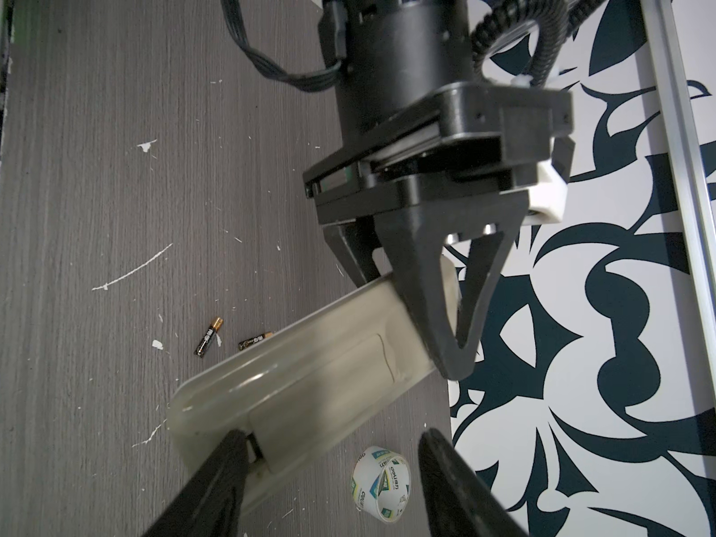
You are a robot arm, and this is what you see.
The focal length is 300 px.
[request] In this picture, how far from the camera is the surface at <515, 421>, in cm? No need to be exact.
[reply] around 64 centimeters
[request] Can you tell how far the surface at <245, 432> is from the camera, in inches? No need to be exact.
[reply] around 4 inches
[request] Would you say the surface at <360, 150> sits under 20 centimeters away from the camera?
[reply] yes
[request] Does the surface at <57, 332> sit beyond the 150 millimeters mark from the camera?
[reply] yes
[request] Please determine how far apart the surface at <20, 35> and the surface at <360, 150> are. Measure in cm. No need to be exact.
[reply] around 35 centimeters
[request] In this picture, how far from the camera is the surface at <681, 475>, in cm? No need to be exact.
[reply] around 50 centimeters
